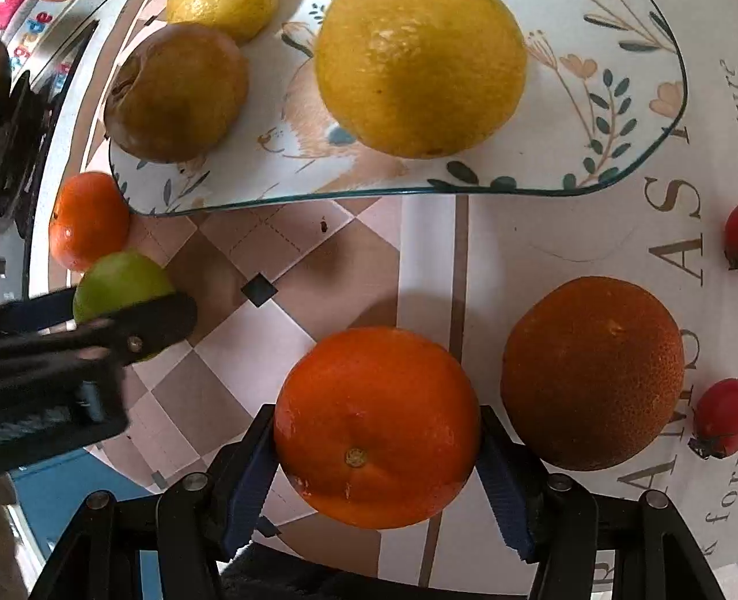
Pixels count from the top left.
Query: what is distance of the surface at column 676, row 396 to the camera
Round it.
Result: 6 cm
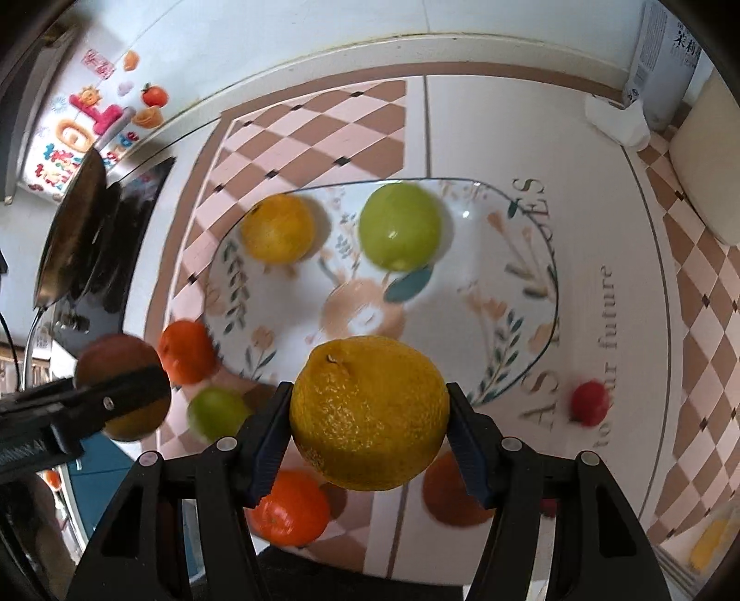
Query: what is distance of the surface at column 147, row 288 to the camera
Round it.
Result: 31 cm
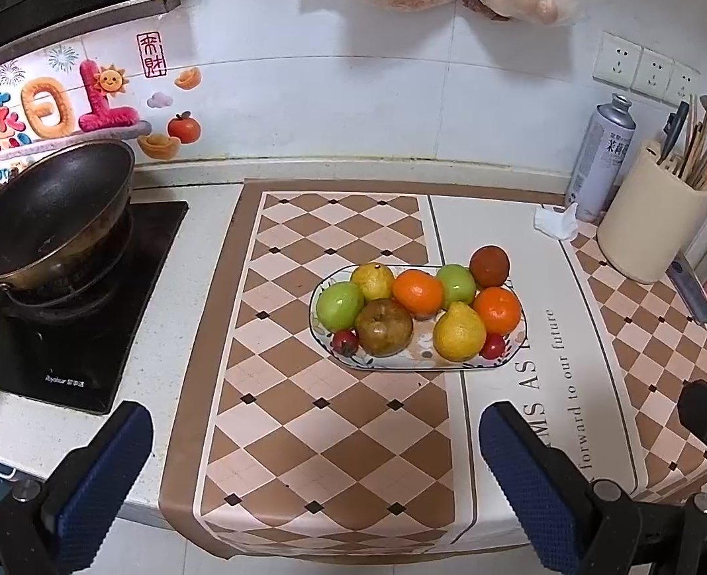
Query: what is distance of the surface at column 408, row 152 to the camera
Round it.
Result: 69 cm
